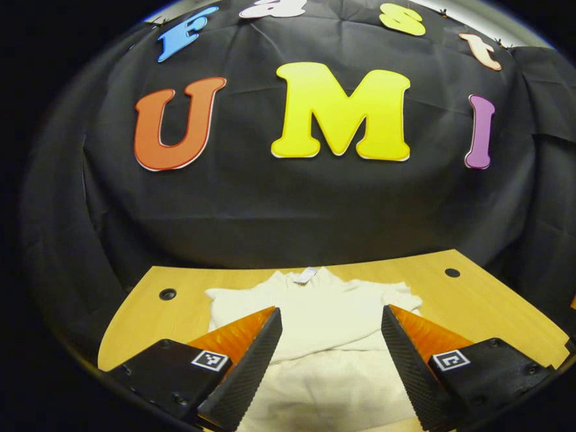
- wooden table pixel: [488, 311]
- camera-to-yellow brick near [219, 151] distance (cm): no yellow brick in this image
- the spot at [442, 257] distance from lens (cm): 53.6
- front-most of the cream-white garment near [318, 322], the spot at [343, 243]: cream-white garment near [318, 322]
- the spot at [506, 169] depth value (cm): 42.0
